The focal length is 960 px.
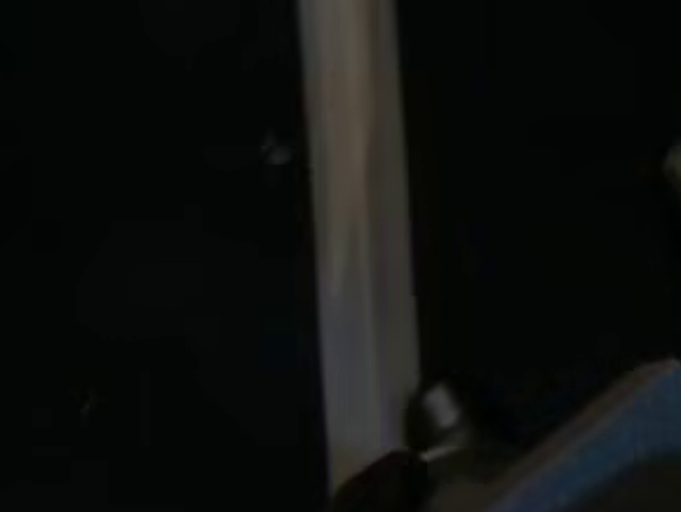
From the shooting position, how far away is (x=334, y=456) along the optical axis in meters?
0.652

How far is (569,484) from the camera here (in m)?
0.092

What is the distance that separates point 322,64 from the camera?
653mm

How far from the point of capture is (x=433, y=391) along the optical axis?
632mm

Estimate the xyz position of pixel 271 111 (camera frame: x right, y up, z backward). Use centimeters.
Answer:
(-4.3, 9.3, -65.2)

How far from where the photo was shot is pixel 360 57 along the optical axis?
2.139 ft

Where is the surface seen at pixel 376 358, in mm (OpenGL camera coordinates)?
(25, -69, -648)

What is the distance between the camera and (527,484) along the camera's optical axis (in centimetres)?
9.1

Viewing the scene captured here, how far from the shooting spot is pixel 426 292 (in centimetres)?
66.4

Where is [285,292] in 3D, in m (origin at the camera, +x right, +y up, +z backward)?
(-0.035, -0.025, -0.653)

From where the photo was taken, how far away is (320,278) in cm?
64.9

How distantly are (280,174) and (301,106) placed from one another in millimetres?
47

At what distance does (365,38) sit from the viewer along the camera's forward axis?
25.74 inches

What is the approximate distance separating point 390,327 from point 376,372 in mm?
31
